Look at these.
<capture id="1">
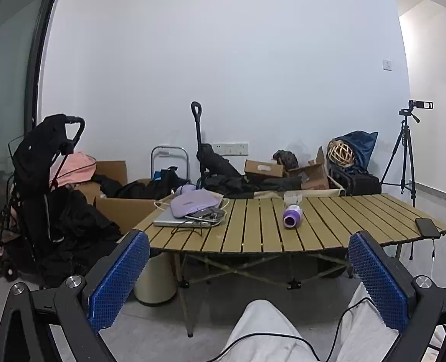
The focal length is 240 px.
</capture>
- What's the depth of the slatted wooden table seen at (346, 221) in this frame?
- 29.9 inches
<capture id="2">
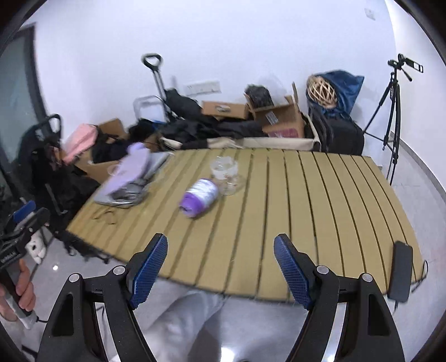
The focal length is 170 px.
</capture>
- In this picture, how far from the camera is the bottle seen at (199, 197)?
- 16.0 inches
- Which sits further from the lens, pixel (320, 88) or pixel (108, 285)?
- pixel (320, 88)
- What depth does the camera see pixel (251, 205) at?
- 17.1 inches
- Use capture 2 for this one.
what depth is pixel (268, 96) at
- 33.5 inches
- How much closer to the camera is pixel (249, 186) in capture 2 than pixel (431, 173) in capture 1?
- 62.3 inches
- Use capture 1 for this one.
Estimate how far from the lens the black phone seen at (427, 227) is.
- 22.5 inches
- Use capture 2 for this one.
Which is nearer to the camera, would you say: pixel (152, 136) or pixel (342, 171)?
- pixel (342, 171)
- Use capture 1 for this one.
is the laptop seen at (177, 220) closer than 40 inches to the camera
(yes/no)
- yes
